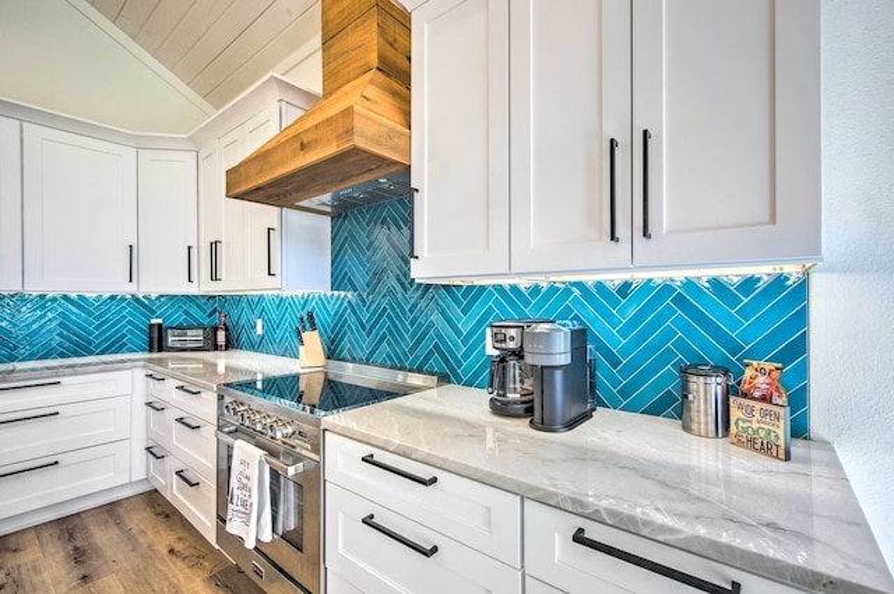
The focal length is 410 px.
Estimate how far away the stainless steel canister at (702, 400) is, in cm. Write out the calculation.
Edges: (705, 364), (705, 437)
True size ≈ 19.9 cm
Size in pixels = 437 − 364 = 73 px
Depth = focal length × true size / size in pixels = 410 × 19.9 / 73 = 111.8 cm
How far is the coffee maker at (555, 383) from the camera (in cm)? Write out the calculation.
Edges: (555, 322), (564, 431)
True size ≈ 31.8 cm
Size in pixels = √((564 − 555)² + (431 − 322)²) = 109 px
Depth = focal length × true size / size in pixels = 410 × 31.8 / 109 = 119.6 cm
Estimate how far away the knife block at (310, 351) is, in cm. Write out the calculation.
Edges: (312, 329), (312, 368)
True size ≈ 22.4 cm
Size in pixels = 368 − 329 = 39 px
Depth = focal length × true size / size in pixels = 410 × 22.4 / 39 = 235.5 cm
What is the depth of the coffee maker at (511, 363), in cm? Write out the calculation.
Edges: (520, 319), (520, 418)
True size ≈ 32.6 cm
Size in pixels = 418 − 319 = 99 px
Depth = focal length × true size / size in pixels = 410 × 32.6 / 99 = 135.0 cm
